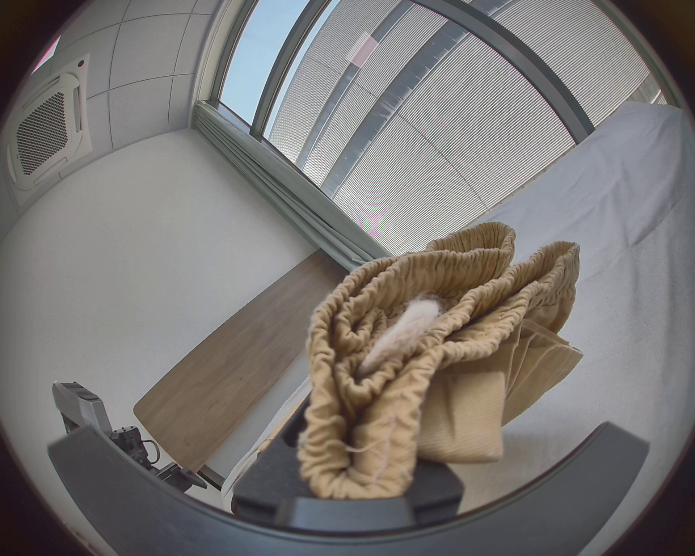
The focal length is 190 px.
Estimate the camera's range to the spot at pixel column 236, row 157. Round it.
1.24 m.
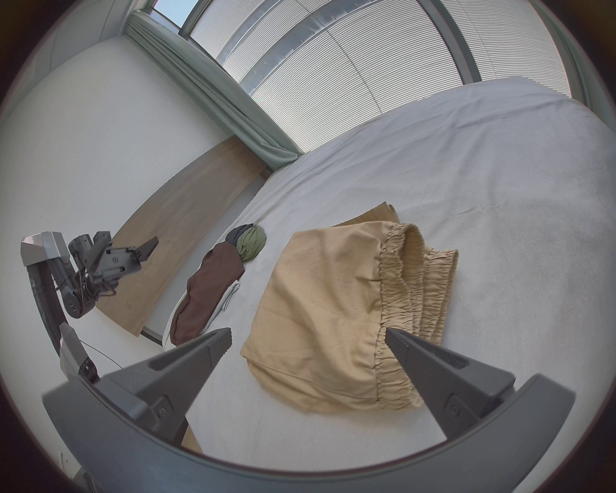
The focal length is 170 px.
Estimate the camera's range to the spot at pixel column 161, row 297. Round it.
0.68 m.
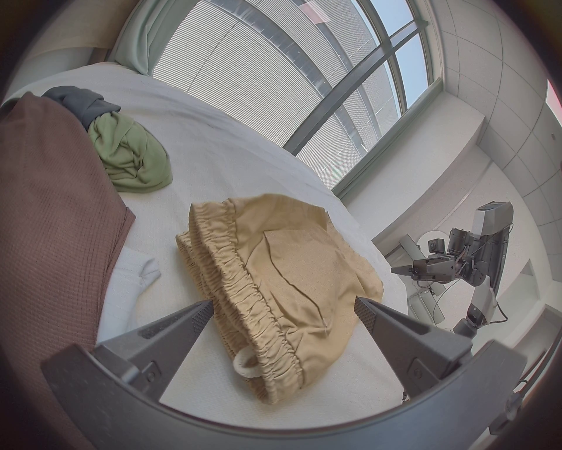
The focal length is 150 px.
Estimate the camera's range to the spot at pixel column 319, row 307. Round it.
0.13 m.
